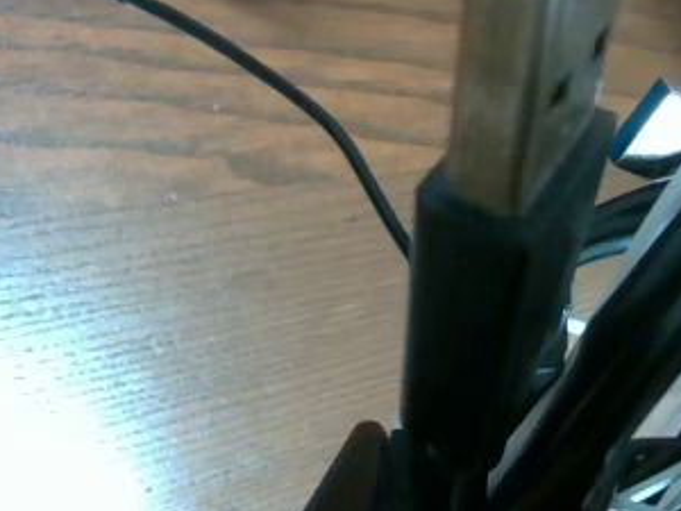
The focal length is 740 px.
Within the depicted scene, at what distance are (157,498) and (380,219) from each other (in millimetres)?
128

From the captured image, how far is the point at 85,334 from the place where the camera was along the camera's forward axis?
24.6 centimetres

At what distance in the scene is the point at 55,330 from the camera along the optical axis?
241mm

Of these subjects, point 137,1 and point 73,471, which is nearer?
point 137,1

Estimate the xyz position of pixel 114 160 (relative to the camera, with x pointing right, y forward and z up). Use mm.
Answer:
(-66, 232, 29)

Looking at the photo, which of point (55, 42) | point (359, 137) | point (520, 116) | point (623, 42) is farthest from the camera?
point (623, 42)

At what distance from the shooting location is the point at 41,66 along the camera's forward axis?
0.21m

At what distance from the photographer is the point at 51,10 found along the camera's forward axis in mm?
209

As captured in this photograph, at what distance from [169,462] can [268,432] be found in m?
0.04

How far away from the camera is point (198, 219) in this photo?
0.25 m

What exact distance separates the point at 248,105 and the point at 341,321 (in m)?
0.10

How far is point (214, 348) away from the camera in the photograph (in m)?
0.27

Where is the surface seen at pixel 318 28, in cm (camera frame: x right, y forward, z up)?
(-0.7, 24.9, 7.7)

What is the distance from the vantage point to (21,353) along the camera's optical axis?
0.783 feet

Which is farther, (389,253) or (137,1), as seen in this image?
(389,253)

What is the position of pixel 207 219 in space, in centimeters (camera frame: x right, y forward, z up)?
(-4.3, 25.4, 1.2)

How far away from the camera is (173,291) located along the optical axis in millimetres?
256

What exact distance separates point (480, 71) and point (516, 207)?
1.3 cm

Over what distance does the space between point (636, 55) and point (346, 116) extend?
163 millimetres

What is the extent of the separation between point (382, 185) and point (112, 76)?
0.10 metres

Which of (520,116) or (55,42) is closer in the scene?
(520,116)

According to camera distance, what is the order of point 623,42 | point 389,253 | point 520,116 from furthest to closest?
1. point 623,42
2. point 389,253
3. point 520,116

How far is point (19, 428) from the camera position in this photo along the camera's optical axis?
246 mm
